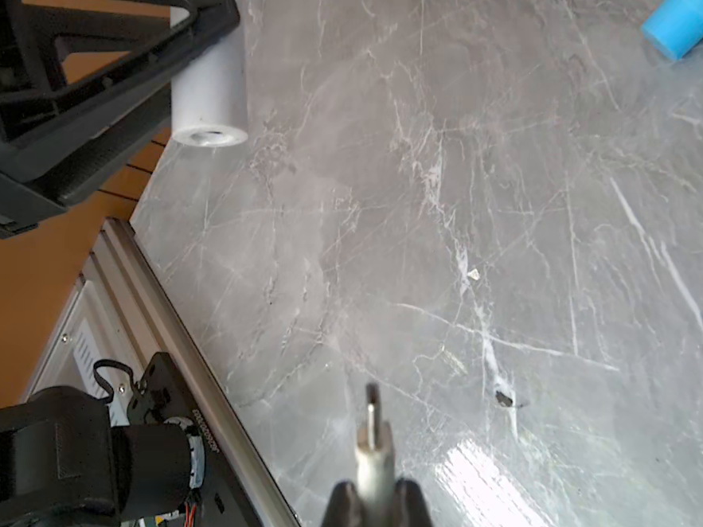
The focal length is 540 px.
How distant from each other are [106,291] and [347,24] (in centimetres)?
39.1

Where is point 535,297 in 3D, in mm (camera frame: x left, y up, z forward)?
(-101, -16, 292)

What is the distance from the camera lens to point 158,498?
419 millimetres

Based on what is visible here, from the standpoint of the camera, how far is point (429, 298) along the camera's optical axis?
1.101 ft

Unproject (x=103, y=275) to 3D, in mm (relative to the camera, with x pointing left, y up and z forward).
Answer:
(282, -10, 632)

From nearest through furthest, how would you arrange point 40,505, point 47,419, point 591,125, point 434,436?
point 591,125, point 434,436, point 40,505, point 47,419

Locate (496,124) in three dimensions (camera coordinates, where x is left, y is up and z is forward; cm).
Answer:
(-9.1, 8.1, 32.3)

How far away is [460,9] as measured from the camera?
354 mm

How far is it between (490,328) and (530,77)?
0.467 feet

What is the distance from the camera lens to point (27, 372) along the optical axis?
71.3 cm

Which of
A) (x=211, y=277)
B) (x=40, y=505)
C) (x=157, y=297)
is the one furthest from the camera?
(x=157, y=297)

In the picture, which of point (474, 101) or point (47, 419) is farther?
point (47, 419)

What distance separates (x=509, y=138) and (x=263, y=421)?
0.260 metres

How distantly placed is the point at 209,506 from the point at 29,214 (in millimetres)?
311

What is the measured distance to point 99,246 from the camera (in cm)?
64.9

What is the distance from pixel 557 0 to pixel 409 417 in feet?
0.830

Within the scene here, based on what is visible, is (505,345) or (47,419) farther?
(47,419)

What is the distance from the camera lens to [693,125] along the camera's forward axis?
0.251m

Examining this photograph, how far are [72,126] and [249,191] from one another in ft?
1.085

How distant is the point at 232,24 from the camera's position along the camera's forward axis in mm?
168

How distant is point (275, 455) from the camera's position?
40.3 centimetres

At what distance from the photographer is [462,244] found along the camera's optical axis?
327 mm

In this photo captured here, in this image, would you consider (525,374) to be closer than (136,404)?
Yes
